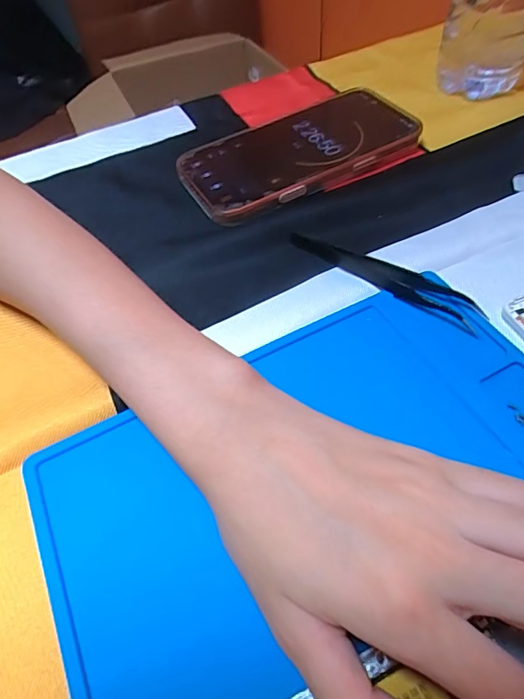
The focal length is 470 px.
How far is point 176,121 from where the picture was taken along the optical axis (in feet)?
1.258

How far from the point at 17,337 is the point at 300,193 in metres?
0.191

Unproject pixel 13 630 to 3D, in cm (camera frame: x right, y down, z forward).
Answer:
(-9.2, 10.3, 17.2)

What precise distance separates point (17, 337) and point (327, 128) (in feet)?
0.815

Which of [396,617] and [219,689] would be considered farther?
[219,689]

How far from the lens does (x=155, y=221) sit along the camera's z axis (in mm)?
309

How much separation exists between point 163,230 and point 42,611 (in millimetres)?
217

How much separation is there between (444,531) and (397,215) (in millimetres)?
206

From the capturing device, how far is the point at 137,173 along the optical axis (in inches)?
13.86

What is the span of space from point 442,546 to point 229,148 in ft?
0.961

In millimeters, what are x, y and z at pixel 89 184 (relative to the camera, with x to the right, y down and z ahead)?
(-130, -124, 351)

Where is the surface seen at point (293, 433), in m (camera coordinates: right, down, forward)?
(0.011, 0.030, 0.169)

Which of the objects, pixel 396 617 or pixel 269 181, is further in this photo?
pixel 269 181

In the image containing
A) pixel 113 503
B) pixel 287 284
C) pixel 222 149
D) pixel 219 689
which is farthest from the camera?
pixel 222 149

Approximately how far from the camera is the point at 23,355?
0.827ft

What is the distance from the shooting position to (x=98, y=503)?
0.200m

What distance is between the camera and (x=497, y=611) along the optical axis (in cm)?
12.8

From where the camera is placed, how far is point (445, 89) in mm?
376

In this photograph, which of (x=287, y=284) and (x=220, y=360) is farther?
(x=287, y=284)

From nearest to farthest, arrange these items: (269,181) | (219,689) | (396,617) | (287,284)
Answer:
1. (396,617)
2. (219,689)
3. (287,284)
4. (269,181)

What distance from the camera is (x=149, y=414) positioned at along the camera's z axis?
0.180 metres

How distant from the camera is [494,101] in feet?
1.183

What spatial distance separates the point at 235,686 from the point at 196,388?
0.332 feet
